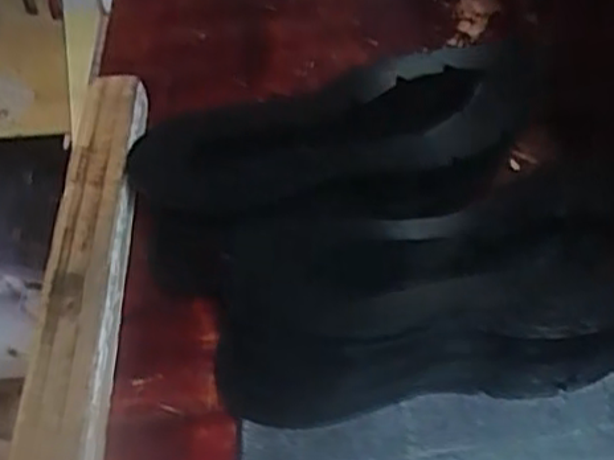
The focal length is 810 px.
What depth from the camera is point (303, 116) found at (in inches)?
18.87

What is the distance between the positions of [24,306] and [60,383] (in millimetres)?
830

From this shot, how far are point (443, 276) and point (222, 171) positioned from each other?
0.499ft

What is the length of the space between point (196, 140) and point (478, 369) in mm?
227

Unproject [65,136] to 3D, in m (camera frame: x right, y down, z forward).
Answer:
(-0.247, -0.097, 0.865)

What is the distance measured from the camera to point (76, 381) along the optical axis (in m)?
0.394

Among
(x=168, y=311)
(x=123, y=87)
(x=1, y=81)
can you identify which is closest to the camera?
(x=168, y=311)

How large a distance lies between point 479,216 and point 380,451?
0.424ft

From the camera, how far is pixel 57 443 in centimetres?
37.6

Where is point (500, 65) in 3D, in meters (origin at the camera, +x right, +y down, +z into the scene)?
(0.122, -0.104, 0.498)

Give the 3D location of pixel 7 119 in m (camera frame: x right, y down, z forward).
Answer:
(-0.309, -0.115, 0.877)

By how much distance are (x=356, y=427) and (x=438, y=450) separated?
1.55 inches

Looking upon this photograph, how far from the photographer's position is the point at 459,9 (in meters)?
0.572

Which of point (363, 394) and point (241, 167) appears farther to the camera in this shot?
point (241, 167)

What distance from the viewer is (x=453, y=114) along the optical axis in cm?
46.6

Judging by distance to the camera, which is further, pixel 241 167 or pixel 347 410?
pixel 241 167

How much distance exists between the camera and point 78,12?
0.977m

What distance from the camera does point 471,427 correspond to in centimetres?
37.7

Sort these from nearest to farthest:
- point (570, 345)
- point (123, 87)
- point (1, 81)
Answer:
point (570, 345) → point (123, 87) → point (1, 81)

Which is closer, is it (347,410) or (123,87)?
(347,410)

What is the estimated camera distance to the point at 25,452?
37.3cm

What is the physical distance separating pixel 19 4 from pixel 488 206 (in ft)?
2.520

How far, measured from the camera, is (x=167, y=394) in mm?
413
